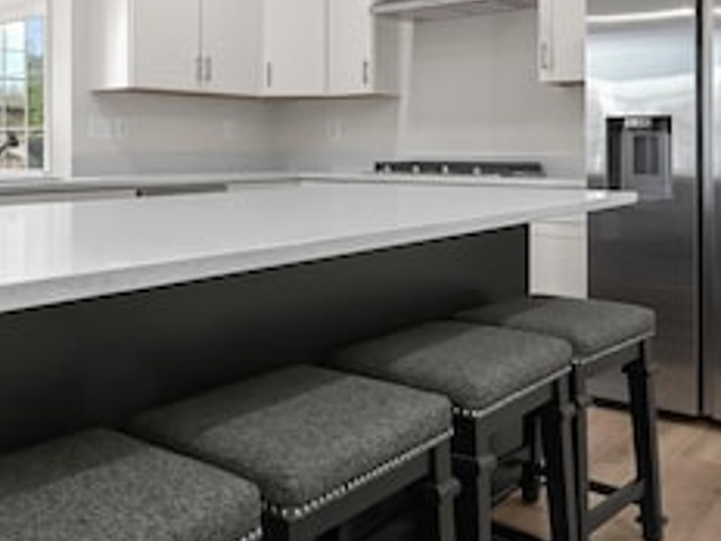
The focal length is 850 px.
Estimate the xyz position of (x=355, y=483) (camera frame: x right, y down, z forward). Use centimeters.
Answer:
(-2, 31, 137)

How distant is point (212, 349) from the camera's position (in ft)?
5.38

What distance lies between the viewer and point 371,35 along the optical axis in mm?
4797

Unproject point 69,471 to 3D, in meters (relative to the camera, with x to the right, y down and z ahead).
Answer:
(-0.38, 0.26, 1.10)

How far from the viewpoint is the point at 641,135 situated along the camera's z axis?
375cm

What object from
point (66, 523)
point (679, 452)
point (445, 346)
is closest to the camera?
point (66, 523)

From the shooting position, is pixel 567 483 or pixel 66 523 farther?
pixel 567 483

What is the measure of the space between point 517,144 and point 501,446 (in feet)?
7.85

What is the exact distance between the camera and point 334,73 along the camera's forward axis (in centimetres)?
488

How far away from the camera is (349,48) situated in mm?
4837

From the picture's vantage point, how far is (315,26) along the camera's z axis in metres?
4.84

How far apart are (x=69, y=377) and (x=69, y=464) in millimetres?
248

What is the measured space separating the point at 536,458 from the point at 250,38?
2885 mm

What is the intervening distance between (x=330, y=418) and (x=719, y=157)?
2.60 metres

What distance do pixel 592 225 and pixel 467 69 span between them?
1.37 m

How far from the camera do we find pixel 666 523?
284 cm

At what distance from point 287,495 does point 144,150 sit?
362 centimetres

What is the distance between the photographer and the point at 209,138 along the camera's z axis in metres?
5.02

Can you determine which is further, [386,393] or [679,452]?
[679,452]

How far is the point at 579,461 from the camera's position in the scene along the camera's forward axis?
87.6 inches

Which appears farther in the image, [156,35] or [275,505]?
[156,35]

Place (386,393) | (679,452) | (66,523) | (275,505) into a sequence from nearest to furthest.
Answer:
(66,523) → (275,505) → (386,393) → (679,452)

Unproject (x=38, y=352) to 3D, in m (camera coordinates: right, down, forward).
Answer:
(-0.50, 0.13, 1.28)
